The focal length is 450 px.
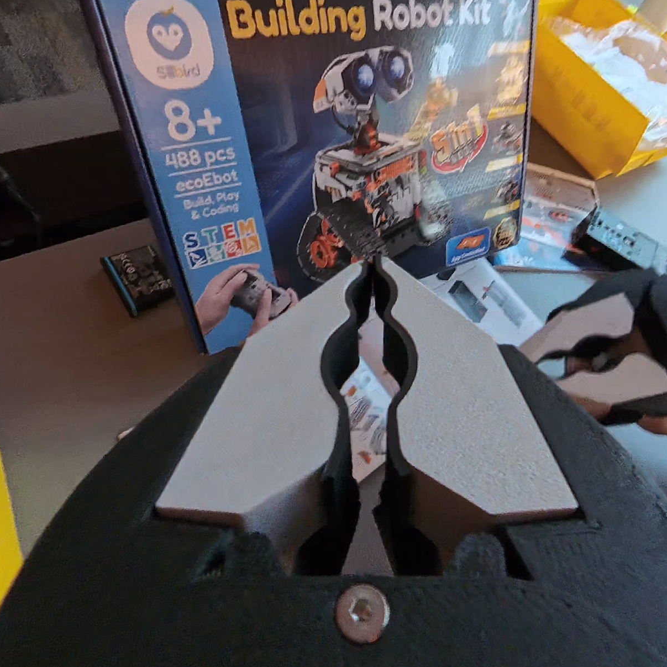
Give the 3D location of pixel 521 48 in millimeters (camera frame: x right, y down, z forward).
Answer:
(155, -234, 335)

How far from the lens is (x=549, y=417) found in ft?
0.251

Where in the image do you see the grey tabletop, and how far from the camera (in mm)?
(64,352), 350 mm

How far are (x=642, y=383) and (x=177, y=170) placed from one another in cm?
30.0

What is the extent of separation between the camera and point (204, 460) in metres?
0.076

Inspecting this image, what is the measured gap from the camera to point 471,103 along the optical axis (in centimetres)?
33.6

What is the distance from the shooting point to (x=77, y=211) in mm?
406

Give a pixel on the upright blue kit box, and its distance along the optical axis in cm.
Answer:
(305, 129), 29.0 cm

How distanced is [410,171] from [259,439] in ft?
1.007

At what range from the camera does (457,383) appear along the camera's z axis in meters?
0.085

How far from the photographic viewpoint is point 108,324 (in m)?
0.366

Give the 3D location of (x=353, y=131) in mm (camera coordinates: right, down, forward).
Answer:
(16, -144, 305)

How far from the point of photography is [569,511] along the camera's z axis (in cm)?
6.3

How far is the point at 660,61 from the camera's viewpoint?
55.2cm

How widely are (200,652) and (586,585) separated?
0.046 metres
